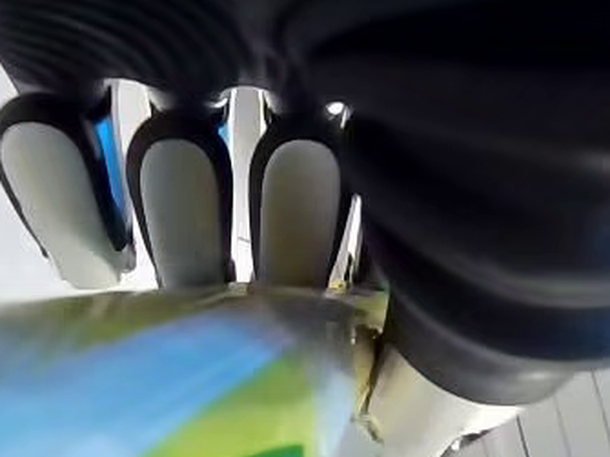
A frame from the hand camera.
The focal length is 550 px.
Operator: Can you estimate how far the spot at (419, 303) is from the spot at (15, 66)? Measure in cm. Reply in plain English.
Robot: The distance of the spot at (15, 66) from the spot at (419, 303) is about 7 cm.
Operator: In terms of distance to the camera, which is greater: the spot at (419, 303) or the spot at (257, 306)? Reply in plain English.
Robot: Comparing the spot at (419, 303) with the spot at (257, 306), the object at greater depth is the spot at (257, 306).
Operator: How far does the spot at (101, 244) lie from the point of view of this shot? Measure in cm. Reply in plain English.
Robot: Relative to the camera, the spot at (101, 244) sits at a depth of 10 cm.
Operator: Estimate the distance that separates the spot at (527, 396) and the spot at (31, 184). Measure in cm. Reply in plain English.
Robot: The actual distance between the spot at (527, 396) and the spot at (31, 184) is close to 9 cm.
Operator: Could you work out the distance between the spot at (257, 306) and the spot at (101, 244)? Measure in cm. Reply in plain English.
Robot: As the crow flies, the spot at (257, 306) to the spot at (101, 244) is 3 cm.
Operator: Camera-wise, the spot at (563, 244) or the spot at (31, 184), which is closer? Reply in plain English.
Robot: In this photo, of the spot at (563, 244) and the spot at (31, 184), the one closer to the camera is the spot at (563, 244).
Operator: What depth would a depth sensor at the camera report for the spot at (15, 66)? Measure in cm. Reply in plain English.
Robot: From where the picture was taken, the spot at (15, 66) is about 8 cm away.
